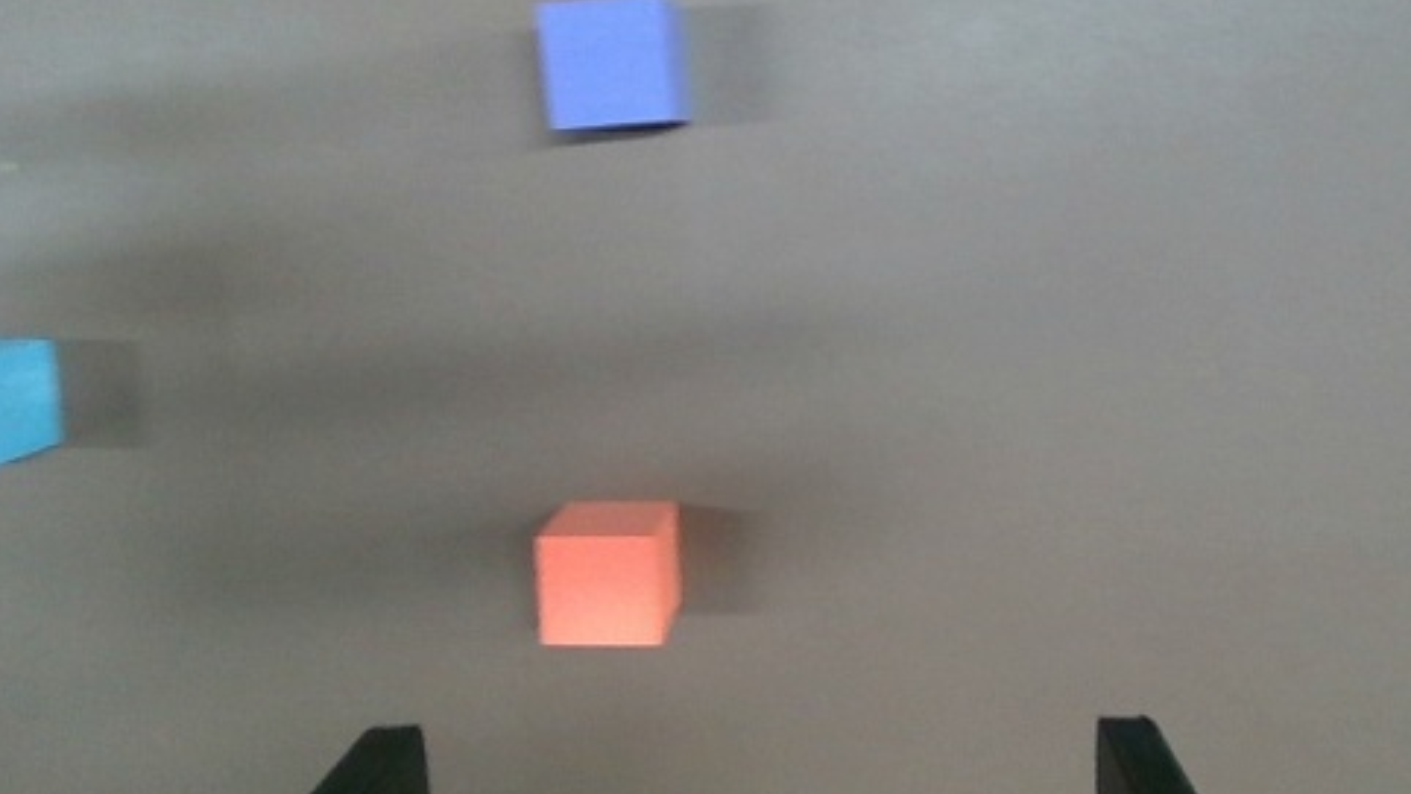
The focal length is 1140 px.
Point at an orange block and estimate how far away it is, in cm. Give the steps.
Position in the image: (607, 558)
Opposite edges: (608, 502), (608, 646)
Span in the image = 646 - 502 = 144 px
Actual span ~ 7.6 cm
Distance = focal length * actual span / span in the image = 1140 * 7.6 / 144 = 60.2 cm
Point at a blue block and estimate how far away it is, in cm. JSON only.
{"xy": [613, 51], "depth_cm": 53.7}
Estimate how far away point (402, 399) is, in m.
0.633
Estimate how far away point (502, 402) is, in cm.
63.1
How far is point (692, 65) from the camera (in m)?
0.595
